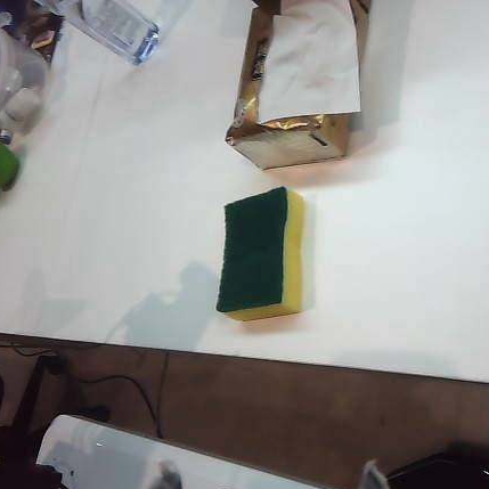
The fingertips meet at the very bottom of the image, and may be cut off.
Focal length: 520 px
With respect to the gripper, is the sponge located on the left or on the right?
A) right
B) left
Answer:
B
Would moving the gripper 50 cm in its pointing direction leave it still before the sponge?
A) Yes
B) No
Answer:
B
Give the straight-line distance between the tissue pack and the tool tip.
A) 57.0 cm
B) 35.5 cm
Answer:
B
